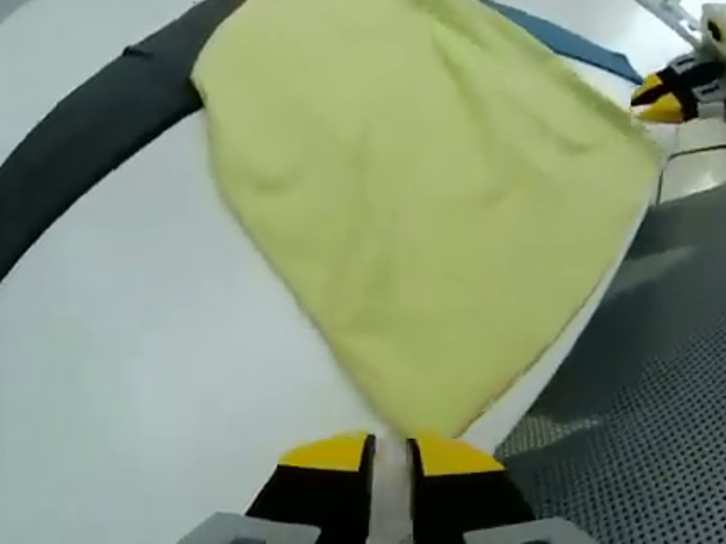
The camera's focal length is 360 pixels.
Depth-wise, of the white table at pixel (148, 412) and the blue sleeve at pixel (556, 38), the nearer is the white table.
The yellow garment at pixel (420, 191) lies at roughly 0.19 m from the camera.
The distance from the camera to the surface at (687, 328) is 0.13 m.
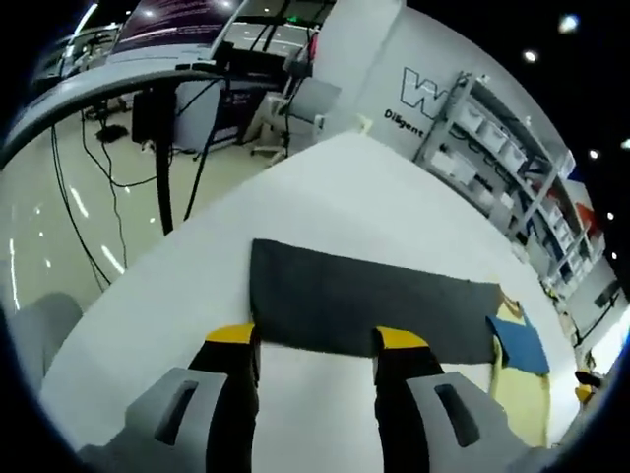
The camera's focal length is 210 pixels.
Depth-wise, of the dark template at pixel (364, 306) and the white counter at pixel (325, 188), the nearer is the dark template.
The surface at (308, 373) lies at roughly 0.11 m from the camera.
The distance from the camera to the surface at (400, 170) is 0.61 m.
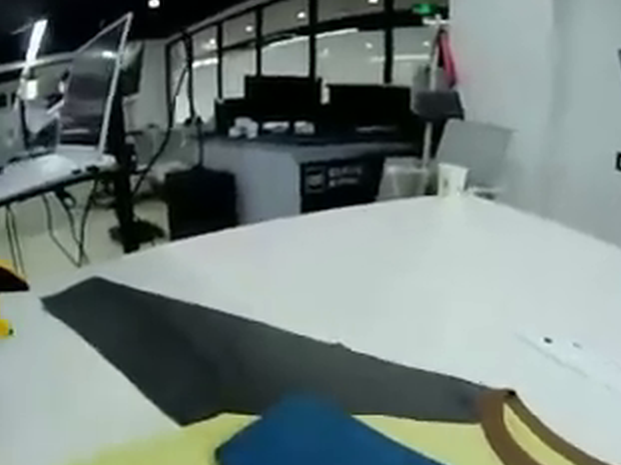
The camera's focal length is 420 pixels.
Depth-wise, of the surface at (610, 348) and the surface at (140, 288), the nearer is the surface at (610, 348).
The surface at (412, 2) lies at roughly 3.43 m from the camera.
The distance from the camera to the surface at (234, 156) is 2.61 m.
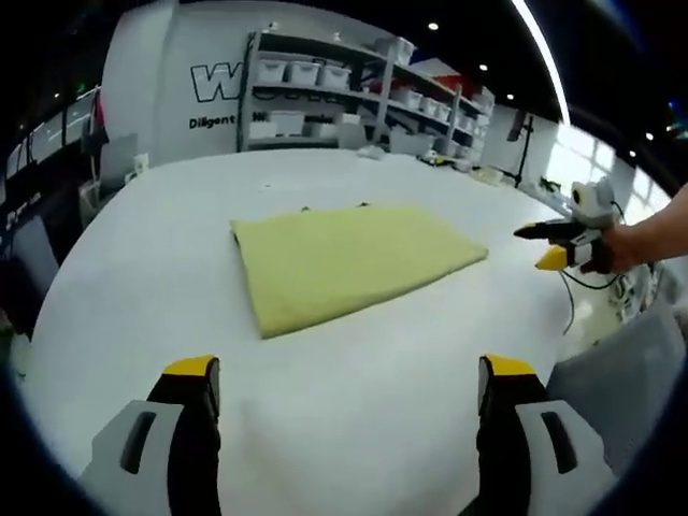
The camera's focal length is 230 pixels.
Depth-wise, of the surface at (311, 180) and the surface at (328, 290), the nearer is the surface at (328, 290).
The surface at (298, 137) lies at roughly 2.00 m from the camera.
The distance from the camera to the surface at (335, 280) is 0.25 m.
